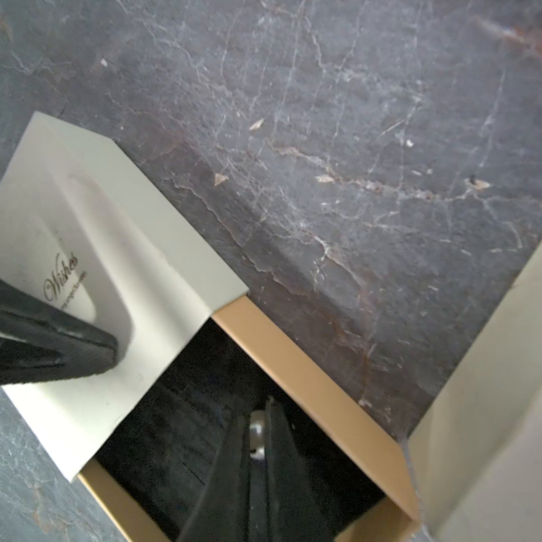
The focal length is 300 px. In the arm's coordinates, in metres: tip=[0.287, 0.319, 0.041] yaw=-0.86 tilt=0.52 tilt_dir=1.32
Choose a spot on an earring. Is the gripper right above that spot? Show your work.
Earring: pixel (259, 436)
Going straight down, the gripper lands at: (253, 435)
Gap right in the image ≈ 0.003 m
Gap up in the image ≈ 0.004 m
Image right, in the arm's axes = (cos(yaw), sin(yaw)) = (cos(-0.86), sin(-0.86)) = (0.652, -0.758)
Image up, in the arm's axes = (-sin(yaw), cos(yaw)) = (0.758, 0.652)
Move = gap right × image right + gap up × image up = 0.003 × (0.652, -0.758) + 0.004 × (0.758, 0.652) = (0.005, 0.000) m
Goal = tip + move = (0.287, 0.319) + (0.005, 0.000) = (0.292, 0.319) m
Distance to move = √(0.005² + 0.000²) = 0.005 m
Lined up (within 0.02 m)? 0.005 < 0.02, so yes
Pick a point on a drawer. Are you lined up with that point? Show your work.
Drawer: pixel (298, 366)
Going straight down, the gripper lands at: (253, 435)
Gap right in the image ≈ 0.012 m
Gap up in the image ≈ 0.016 m
Image right, in the arm's axes = (cos(yaw), sin(yaw)) = (cos(-0.86), sin(-0.86)) = (0.652, -0.758)
Image up, in the arm's axes = (-sin(yaw), cos(yaw)) = (0.758, 0.652)
Move = gap right × image right + gap up × image up = 0.012 × (0.652, -0.758) + 0.016 × (0.758, 0.652) = (0.020, 0.001) m
Goal = tip + move = (0.287, 0.319) + (0.020, 0.001) = (0.307, 0.320) m
Distance to move = √(0.020² + 0.001²) = 0.02002 m
Lined up (within 0.02 m)? 0.02002 ≥ 0.02, so no
